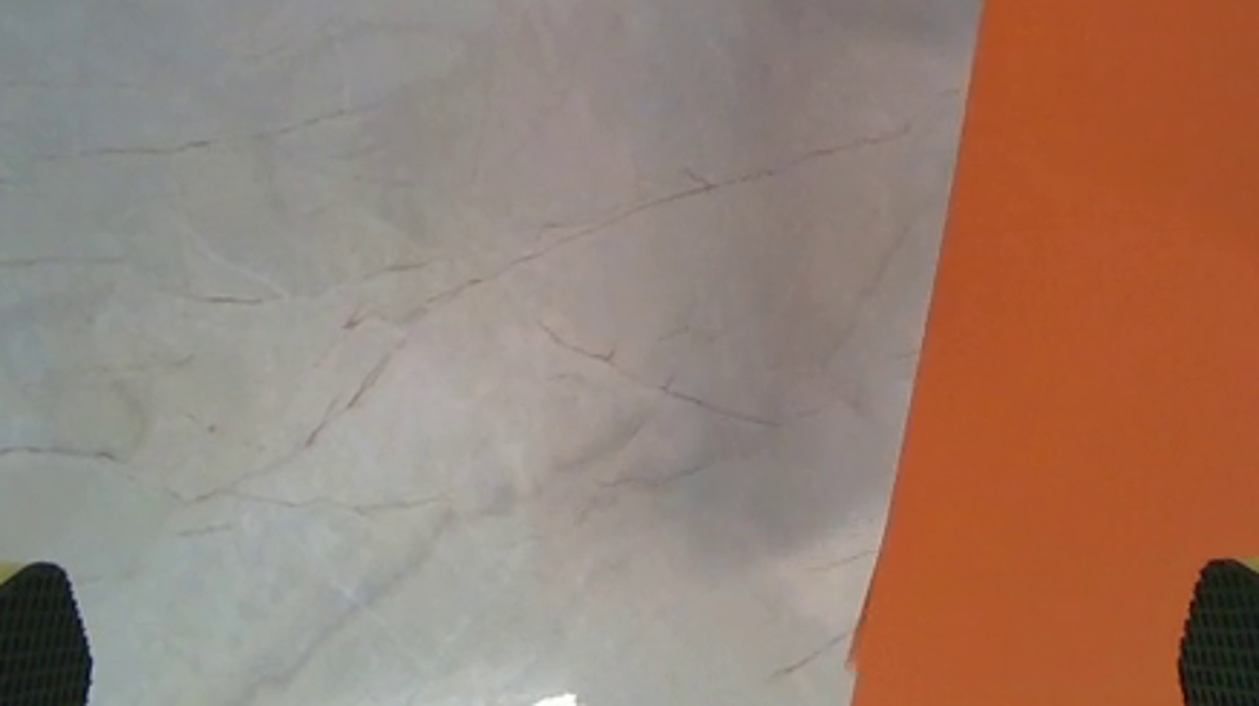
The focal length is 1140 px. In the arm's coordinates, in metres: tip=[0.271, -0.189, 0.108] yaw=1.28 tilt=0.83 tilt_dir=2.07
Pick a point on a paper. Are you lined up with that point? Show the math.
Paper: at (1214, 159)
Going straight down, the gripper lands at: (243, 479)
Error right in the picture ≈ 0.113 m
Error up in the picture ≈ 0.046 m
Picture right, in the arm's axes = (cos(yaw), sin(yaw)) = (cos(1.28), sin(1.28)) = (0.287, 0.958)
Picture up, in the arm's axes = (-sin(yaw), cos(yaw)) = (-0.958, 0.287)
Move = error right × picture right + error up × picture up = 0.113 × (0.287, 0.958) + 0.046 × (-0.958, 0.287) = (-0.012, 0.121) m
New position = tip + move = (0.271, -0.189) + (-0.012, 0.121) = (0.259, -0.068) m
Length of the move = √((-0.012)² + 0.121²) = 0.122 m
Lined up (within 0.02 m)? 0.122 ≥ 0.02, so no
